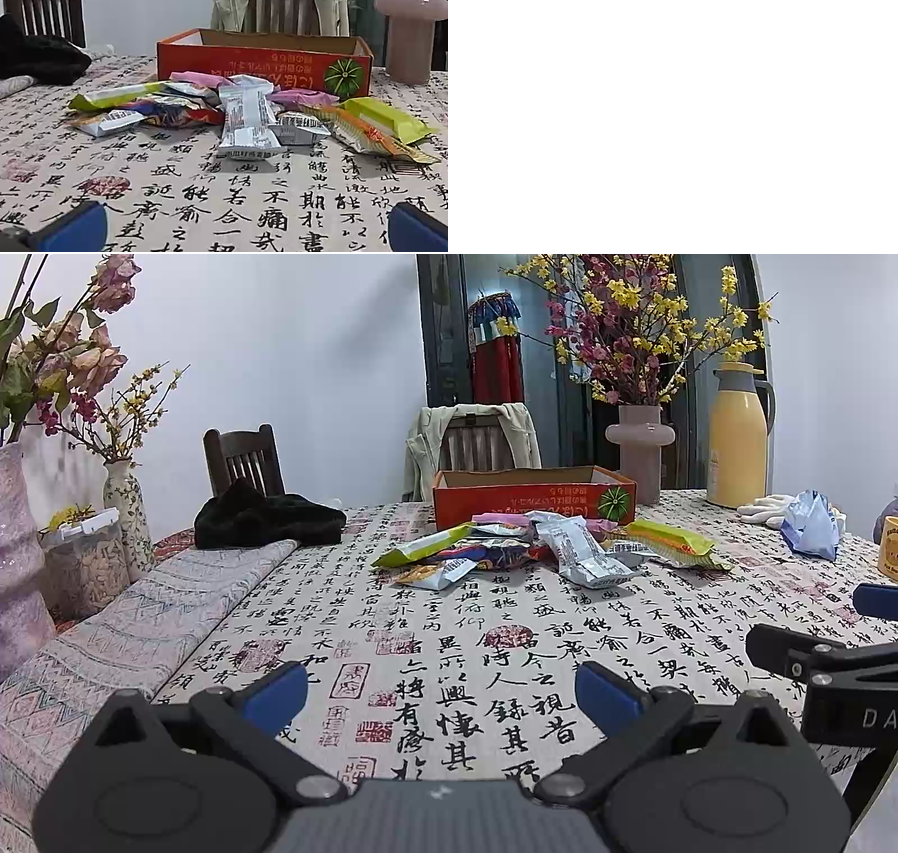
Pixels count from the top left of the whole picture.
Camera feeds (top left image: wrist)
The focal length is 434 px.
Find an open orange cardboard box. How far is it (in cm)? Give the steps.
Position in the image: (266, 63)
Edges: (156, 56), (372, 68)
Size in the image = √((372 - 156)² + (68 - 56)²) = 216 px
True size ≈ 32.0 cm
Distance from the camera = focal length × true size / size in the image = 434 × 32.0 / 216 = 64.3 cm
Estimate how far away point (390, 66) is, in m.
0.772
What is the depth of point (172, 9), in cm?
212.4
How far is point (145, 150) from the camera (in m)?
0.424
